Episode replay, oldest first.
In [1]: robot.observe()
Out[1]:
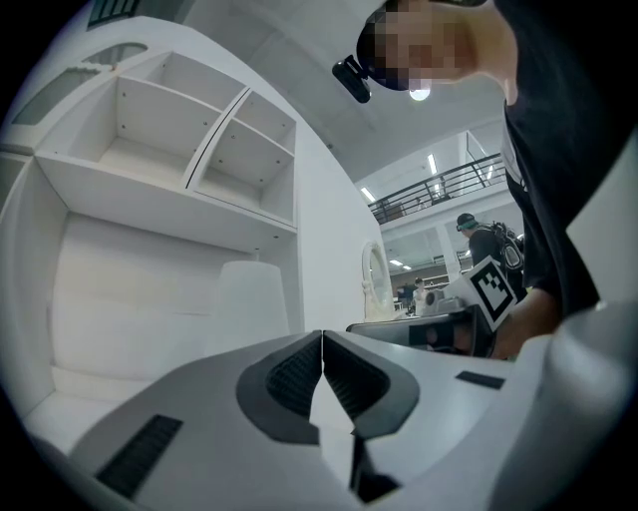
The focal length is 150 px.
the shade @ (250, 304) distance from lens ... 20.6 cm
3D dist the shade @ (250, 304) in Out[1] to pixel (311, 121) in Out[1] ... 558.7 cm
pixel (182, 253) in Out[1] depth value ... 37.0 cm
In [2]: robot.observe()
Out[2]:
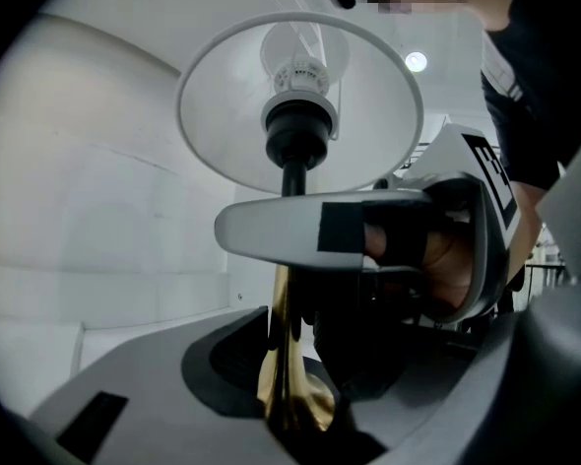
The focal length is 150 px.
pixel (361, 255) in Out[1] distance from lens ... 131.7 cm
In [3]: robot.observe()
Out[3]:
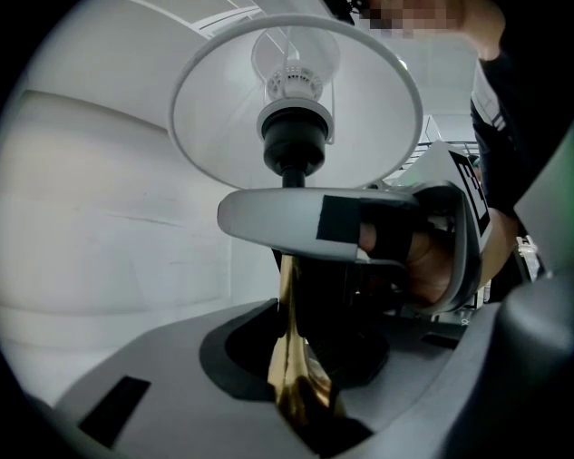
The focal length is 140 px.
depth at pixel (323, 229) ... 6.0 cm
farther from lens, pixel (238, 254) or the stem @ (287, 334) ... Pixel (238, 254)
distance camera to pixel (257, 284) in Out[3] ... 33.2 cm
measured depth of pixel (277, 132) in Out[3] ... 9.9 cm
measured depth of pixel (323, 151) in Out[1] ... 134.7 cm
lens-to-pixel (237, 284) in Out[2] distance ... 32.3 cm
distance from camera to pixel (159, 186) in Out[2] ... 21.6 cm
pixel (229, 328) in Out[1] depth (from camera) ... 18.4 cm
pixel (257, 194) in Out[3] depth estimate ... 7.9 cm
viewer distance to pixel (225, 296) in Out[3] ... 36.5 cm
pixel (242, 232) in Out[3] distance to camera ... 8.2 cm
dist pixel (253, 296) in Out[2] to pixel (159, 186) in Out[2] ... 28.8 cm
